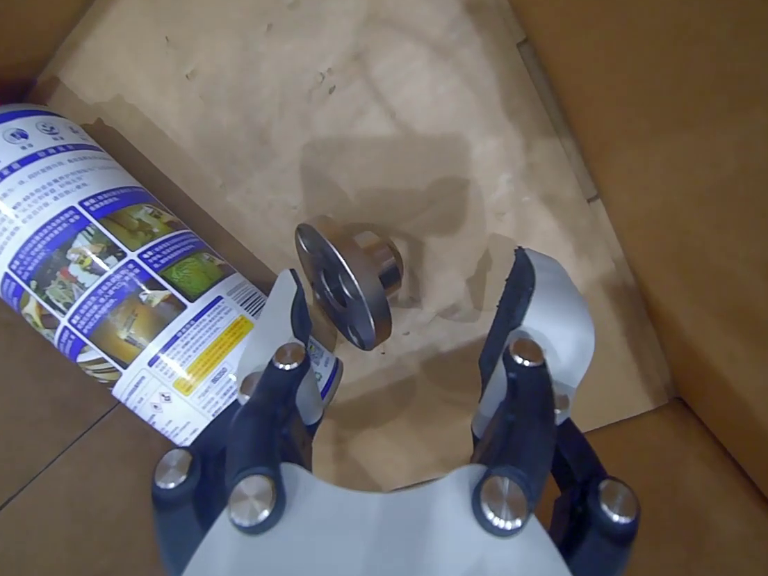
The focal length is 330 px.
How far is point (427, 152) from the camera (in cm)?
12.8
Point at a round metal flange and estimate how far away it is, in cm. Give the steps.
Pixel: (353, 270)
Edges: (333, 220), (385, 339)
Size in the image = √((385 - 333)² + (339 - 220)²) = 130 px
True size ≈ 4.5 cm
Depth = focal length × true size / size in the image = 330 × 4.5 / 130 = 11.4 cm
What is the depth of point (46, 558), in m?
0.10
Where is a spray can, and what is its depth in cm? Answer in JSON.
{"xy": [60, 230], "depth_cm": 9.9}
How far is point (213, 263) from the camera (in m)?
0.13
